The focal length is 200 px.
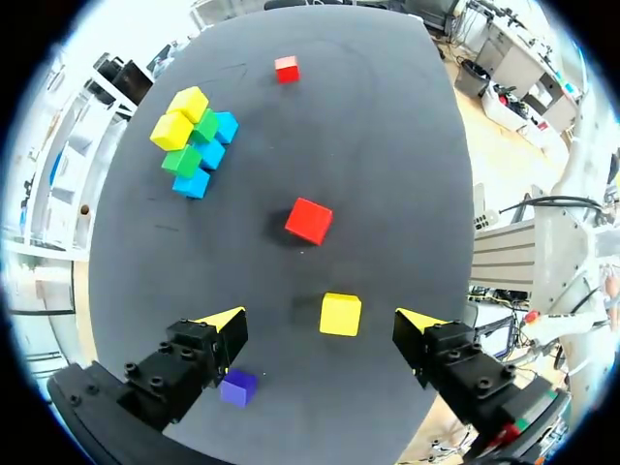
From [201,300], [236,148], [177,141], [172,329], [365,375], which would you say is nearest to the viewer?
[172,329]

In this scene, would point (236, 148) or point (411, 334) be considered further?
point (236, 148)

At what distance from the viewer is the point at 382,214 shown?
0.630 feet

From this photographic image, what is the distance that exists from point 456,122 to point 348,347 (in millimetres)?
310

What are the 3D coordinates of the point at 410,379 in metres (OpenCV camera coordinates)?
(0.098, 0.154, 0.164)

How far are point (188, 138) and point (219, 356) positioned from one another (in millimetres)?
209

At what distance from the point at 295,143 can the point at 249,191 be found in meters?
0.074

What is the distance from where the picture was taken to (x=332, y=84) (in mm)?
222

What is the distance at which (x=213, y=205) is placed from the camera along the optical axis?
8.24 inches

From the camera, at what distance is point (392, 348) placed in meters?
0.172

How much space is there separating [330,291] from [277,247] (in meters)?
0.066

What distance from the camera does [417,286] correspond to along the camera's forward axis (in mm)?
179

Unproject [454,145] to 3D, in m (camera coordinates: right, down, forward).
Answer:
(0.170, -0.114, 0.195)

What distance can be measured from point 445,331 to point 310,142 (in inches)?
8.35

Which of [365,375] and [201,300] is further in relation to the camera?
[201,300]

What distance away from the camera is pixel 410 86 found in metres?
0.213

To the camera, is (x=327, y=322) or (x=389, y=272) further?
(x=389, y=272)

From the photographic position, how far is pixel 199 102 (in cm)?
14.8

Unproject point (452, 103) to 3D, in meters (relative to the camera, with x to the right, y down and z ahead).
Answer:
(0.198, -0.198, 0.204)

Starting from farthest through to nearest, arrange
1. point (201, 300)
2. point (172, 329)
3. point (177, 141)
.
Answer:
point (201, 300) > point (177, 141) > point (172, 329)

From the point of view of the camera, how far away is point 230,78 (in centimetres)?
24.5

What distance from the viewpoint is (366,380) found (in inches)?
6.64

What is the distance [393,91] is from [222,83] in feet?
0.905
